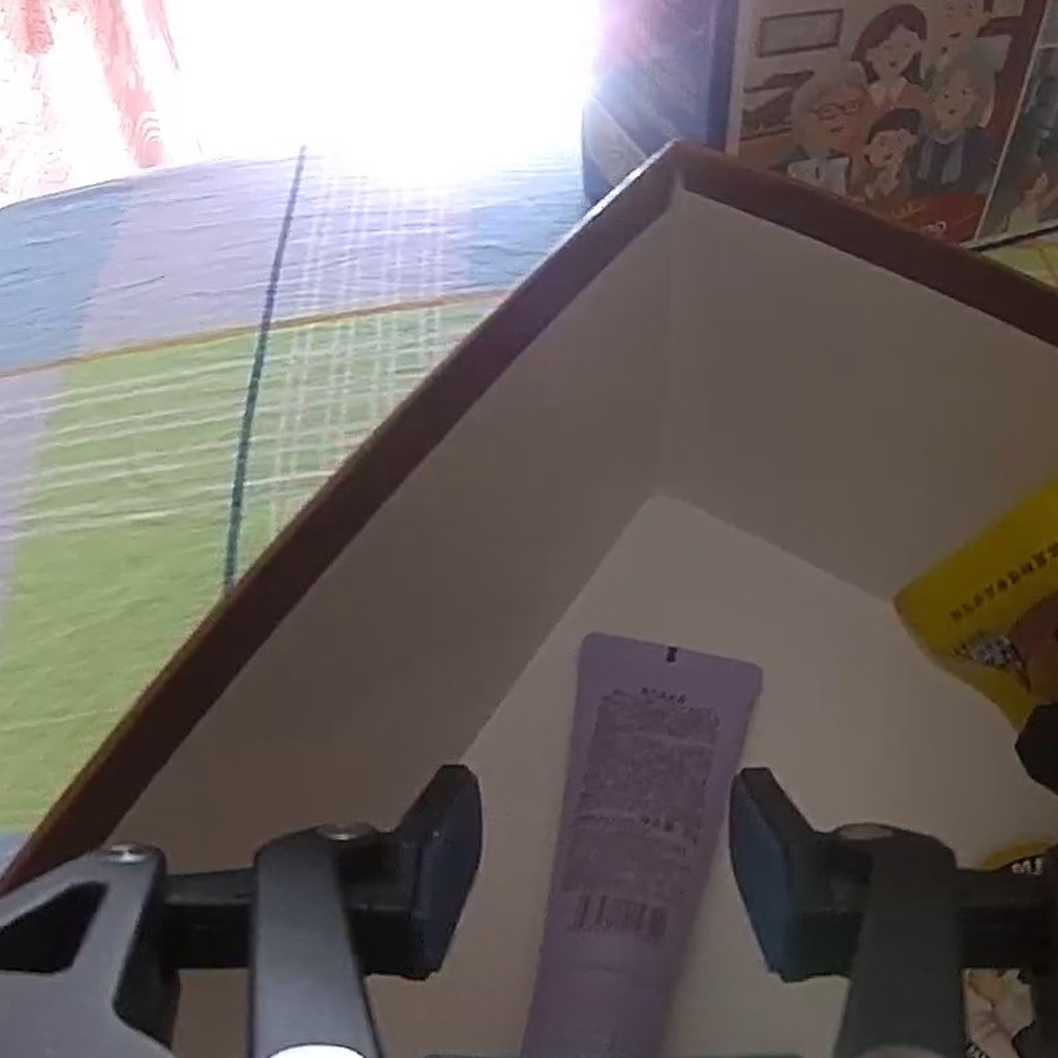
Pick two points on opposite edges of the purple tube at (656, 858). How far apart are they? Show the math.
Real size ~ 3.6 cm
Opposite edges: (554, 844), (713, 866)
Size in pixels = sqrt((713 - 554)**2 + (866 - 844)**2) = 161 px
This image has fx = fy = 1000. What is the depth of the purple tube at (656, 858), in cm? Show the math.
Depth = focal length * real size / size in pixels = 1000 * 3.6 / 161 = 22.4 cm
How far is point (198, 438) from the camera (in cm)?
29.8
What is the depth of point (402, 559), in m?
0.166
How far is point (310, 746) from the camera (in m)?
0.163
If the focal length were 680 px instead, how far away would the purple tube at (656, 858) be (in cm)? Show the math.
Depth = focal length * real size / size in pixels = 680 * 3.6 / 161 = 15.2 cm
